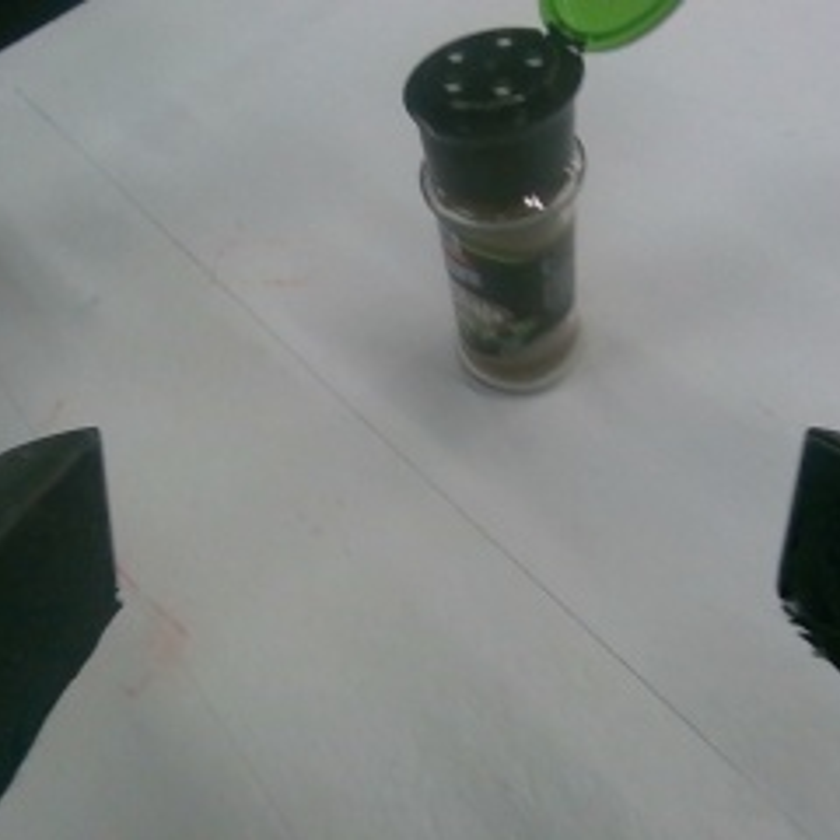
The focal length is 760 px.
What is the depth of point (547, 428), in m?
0.239
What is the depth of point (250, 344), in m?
0.284
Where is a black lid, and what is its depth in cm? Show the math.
Location: (495, 85)
Edge pixels: (411, 115), (572, 115)
Size in the image = 572 - 411 = 161 px
Physical size ~ 3.6 cm
Distance = focal length * physical size / size in the image = 760 * 3.6 / 161 = 17.0 cm
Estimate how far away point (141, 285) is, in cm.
31.6
